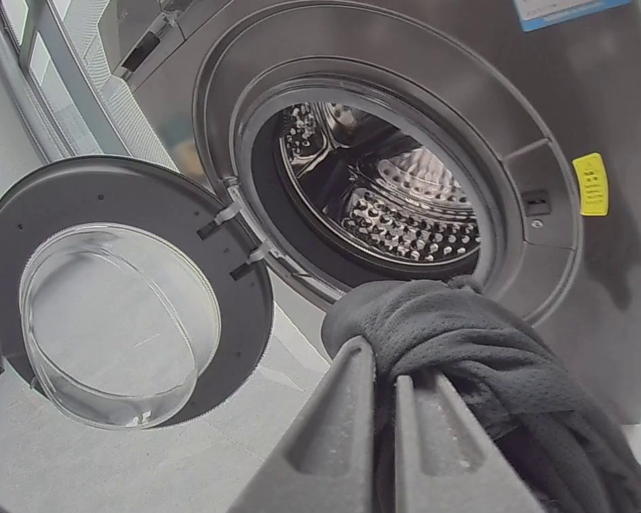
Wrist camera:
Input: whether point (426, 138) is farther from the viewer than point (79, 376)
Output: nope
Input: Looking at this photo, what's the depth of point (524, 221)?
Output: 264 millimeters from the camera.
Input: From the camera's point of view, which is nearer: point (443, 180) or point (527, 229)?
Output: Point (527, 229), by the look of it.
Input: Distance from point (502, 4) to point (426, 138)?
Output: That's roughly 117 millimeters.
Input: Which is nearest the camera out of point (413, 74) and point (502, 4)?
Output: Should be point (502, 4).
Input: How distant is point (524, 221) from point (527, 229)?
Output: Roughly 9 millimeters in a straight line.
Input: Q: distance between point (413, 74) and point (443, 180)?
Output: Approximately 407 millimeters.
